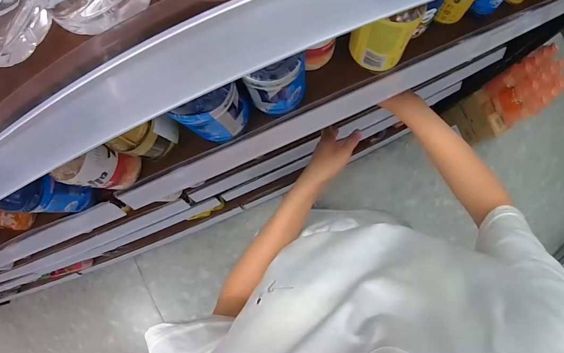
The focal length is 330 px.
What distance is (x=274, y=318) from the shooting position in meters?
0.28

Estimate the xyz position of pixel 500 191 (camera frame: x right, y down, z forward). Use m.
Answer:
(0.301, 0.033, 0.382)

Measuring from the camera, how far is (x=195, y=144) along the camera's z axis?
1.316 feet

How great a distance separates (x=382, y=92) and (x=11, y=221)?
22.06 inches

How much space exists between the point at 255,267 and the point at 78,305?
1.49m

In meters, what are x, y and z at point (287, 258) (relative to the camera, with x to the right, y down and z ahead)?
(0.006, 0.095, 0.371)

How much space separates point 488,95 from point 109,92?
114.4 centimetres

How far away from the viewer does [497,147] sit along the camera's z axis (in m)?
1.34

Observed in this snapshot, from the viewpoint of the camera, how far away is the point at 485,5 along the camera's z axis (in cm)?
34.6

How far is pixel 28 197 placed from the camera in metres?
0.28

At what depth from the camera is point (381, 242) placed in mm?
361

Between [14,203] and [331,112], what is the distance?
39.8 cm

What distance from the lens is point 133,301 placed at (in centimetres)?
143.6

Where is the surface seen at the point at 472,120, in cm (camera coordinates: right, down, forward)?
(70.6, -18.1, 105.9)

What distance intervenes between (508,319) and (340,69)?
1.508 feet

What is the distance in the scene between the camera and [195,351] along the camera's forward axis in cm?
29.0

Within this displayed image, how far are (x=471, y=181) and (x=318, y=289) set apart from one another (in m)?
0.26

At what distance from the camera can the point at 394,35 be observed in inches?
11.15
